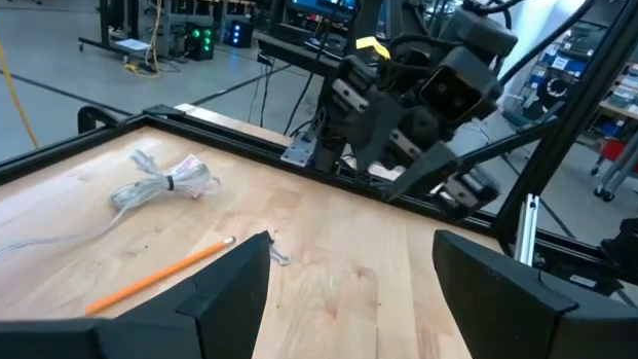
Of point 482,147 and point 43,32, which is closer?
point 482,147

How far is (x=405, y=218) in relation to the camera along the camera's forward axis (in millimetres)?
604

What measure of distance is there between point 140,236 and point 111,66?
401.4cm

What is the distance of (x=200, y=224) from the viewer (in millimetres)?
443

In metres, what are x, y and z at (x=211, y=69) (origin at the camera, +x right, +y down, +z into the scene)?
(-1.468, -1.494, 4.526)

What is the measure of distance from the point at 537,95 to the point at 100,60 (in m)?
5.588

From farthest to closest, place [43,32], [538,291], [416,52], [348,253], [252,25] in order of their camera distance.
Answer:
[252,25] > [43,32] > [348,253] > [416,52] > [538,291]

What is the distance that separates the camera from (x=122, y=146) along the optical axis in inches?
22.16

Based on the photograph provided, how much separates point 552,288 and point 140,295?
35.7cm

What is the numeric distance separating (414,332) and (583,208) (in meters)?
4.142

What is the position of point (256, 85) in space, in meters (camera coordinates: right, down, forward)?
(-0.820, -1.221, 4.362)

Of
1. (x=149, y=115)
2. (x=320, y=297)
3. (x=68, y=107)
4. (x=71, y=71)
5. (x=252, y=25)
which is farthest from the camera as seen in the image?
(x=252, y=25)

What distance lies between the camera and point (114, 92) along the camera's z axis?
3014 millimetres

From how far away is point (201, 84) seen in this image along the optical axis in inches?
151.37

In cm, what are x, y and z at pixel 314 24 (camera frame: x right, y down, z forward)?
(-1.6, -57.4, 123.6)

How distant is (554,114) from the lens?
0.529 m

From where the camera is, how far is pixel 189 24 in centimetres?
460.0

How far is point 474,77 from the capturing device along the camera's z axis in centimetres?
27.6

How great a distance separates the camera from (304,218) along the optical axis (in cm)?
51.9

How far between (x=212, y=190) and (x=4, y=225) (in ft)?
0.784

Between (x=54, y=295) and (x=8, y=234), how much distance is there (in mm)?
110

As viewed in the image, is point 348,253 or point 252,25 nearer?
point 348,253

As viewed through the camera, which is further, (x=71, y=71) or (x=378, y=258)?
(x=71, y=71)
